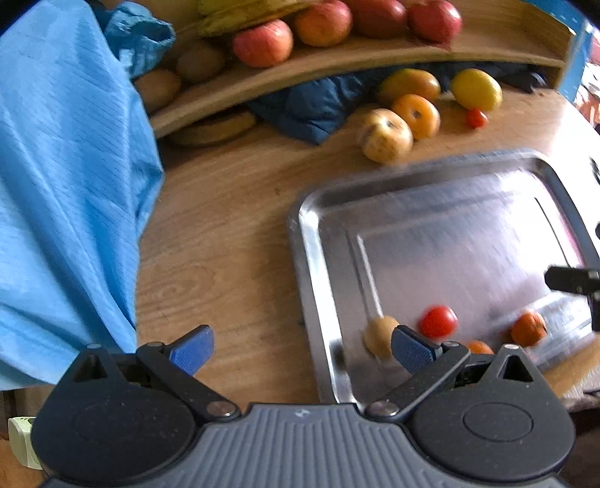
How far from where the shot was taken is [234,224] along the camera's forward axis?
0.25 metres

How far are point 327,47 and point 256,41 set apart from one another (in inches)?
3.48

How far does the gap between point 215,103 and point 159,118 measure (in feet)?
0.23

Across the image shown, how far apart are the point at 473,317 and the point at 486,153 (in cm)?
16.3

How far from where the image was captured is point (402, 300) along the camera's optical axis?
19.8 centimetres

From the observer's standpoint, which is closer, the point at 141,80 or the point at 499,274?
the point at 499,274

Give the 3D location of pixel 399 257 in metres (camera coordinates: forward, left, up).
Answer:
(0.212, -0.077, 0.001)

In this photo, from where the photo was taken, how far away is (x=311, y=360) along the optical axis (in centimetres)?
19.3

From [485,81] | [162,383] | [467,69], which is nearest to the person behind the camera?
[162,383]

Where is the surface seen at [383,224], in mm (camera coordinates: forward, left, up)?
(225, -68, 28)

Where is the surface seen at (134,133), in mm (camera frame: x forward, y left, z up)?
(223, 170, 126)

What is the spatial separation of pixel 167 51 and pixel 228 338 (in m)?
0.31

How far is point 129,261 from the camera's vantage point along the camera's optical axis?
0.23m

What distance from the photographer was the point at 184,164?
0.30m

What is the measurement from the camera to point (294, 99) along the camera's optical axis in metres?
0.26

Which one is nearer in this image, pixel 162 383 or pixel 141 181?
pixel 162 383

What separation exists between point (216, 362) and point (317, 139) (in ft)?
0.76

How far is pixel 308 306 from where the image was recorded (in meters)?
0.20

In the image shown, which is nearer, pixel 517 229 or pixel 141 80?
pixel 517 229

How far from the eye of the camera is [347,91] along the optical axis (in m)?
0.26

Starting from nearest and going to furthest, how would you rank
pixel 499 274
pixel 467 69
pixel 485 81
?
pixel 499 274, pixel 485 81, pixel 467 69

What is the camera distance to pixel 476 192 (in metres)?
0.22

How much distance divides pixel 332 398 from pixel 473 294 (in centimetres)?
13.3
